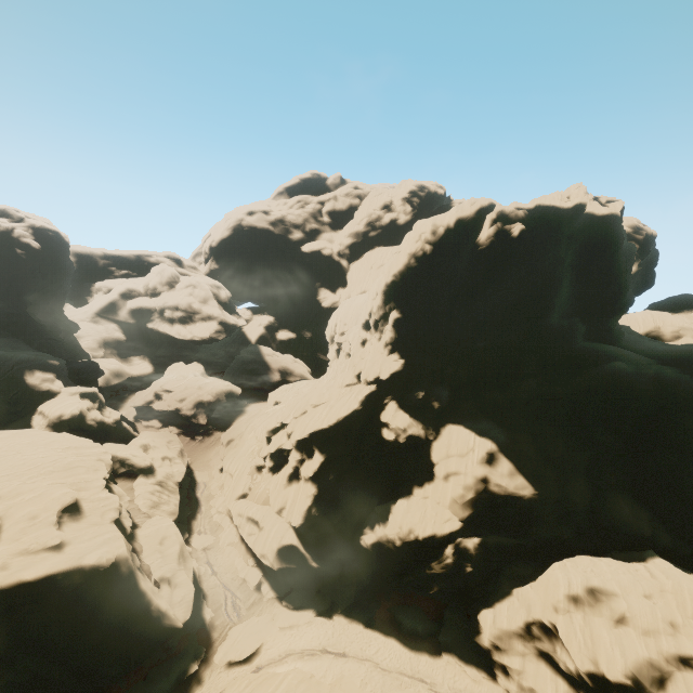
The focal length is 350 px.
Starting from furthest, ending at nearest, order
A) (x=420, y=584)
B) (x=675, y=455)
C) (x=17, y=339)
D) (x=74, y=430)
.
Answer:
(x=17, y=339), (x=74, y=430), (x=675, y=455), (x=420, y=584)

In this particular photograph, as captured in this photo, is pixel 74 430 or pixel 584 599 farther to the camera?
pixel 74 430

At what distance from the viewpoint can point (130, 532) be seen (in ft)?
111

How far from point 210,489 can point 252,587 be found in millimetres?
16600

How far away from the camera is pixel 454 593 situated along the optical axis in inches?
1296

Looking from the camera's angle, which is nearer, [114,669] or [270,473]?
[114,669]

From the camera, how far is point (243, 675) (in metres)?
28.8

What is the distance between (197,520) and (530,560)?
126ft

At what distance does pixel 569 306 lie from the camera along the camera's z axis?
44.0m

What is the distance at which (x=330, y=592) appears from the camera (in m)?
36.4

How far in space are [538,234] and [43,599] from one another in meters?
53.1

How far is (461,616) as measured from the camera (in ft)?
109

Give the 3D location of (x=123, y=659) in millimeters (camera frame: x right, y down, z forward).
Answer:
(-16476, 23211, 25656)

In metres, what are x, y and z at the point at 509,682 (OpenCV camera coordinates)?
(12.82, 26.46, 27.27)

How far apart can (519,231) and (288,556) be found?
41.8 m

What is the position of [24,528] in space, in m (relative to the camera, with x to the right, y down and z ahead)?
(-24.71, 14.00, 26.58)

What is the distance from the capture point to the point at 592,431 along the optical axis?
3775 centimetres

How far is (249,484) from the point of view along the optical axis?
4569cm

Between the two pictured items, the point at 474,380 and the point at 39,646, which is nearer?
the point at 39,646

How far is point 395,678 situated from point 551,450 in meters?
25.1

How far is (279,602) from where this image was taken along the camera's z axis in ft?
117

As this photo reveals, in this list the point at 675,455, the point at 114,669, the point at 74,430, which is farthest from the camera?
the point at 74,430

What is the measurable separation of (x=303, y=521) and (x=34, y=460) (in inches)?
1048
